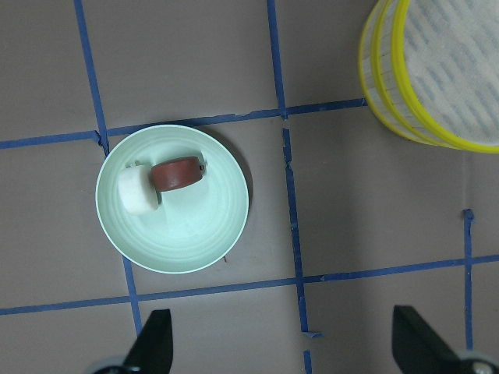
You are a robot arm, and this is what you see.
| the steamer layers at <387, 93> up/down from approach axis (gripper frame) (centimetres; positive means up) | 13.5 |
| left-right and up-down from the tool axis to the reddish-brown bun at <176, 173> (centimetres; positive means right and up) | [-10.6, 4.5] |
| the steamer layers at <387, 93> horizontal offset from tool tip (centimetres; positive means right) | 13.6 |
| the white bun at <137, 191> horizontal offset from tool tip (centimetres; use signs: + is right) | -15.6 |
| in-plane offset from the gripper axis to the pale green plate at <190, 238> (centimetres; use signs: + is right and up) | [-9.8, -4.9] |
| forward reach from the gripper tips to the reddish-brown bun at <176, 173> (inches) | 11.6 |
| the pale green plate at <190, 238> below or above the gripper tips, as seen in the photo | above |
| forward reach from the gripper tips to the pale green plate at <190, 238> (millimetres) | 342 |
